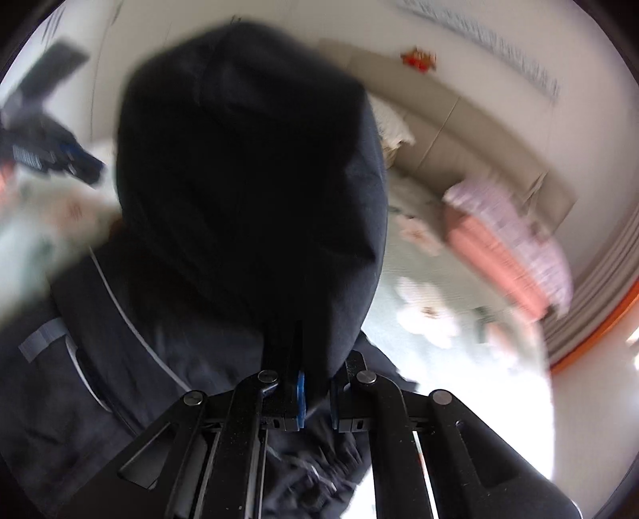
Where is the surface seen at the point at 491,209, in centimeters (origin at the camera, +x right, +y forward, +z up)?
(68.9, 78.3, 22.8)

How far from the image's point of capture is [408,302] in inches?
19.23

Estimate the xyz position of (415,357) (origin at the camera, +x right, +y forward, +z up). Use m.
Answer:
(0.170, 0.387, -0.160)

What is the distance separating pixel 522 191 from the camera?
3.167 ft

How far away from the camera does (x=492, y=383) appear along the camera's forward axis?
413 millimetres

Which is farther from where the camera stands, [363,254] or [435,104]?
[435,104]

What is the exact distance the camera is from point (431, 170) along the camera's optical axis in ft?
3.850

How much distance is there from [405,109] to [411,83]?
16.0 centimetres

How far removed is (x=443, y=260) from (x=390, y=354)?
484 millimetres

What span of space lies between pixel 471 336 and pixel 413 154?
1046 mm

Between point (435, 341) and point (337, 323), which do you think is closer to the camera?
point (337, 323)

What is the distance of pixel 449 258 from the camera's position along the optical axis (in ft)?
2.503

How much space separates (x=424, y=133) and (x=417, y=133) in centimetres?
4.2

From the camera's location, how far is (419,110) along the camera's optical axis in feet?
3.375

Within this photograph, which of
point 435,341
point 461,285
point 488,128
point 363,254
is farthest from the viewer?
point 488,128

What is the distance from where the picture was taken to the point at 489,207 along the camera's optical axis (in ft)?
2.577

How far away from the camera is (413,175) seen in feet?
4.050

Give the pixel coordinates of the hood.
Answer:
(248, 168)
